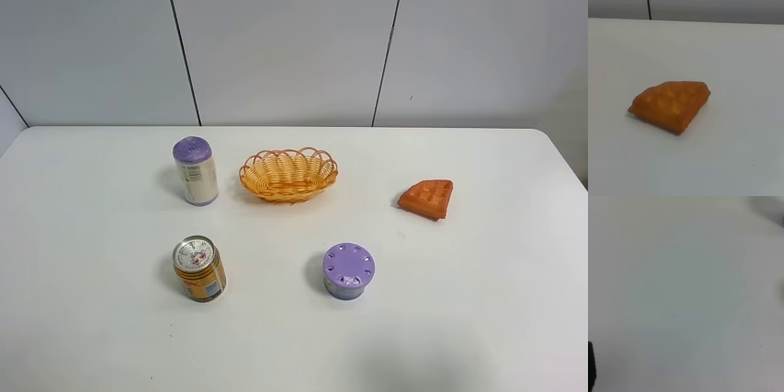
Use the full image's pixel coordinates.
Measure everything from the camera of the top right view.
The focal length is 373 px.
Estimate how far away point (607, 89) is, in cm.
55.1
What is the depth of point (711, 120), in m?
0.52
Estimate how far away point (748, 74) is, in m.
0.59
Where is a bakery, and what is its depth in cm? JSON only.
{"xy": [671, 106], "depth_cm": 49.3}
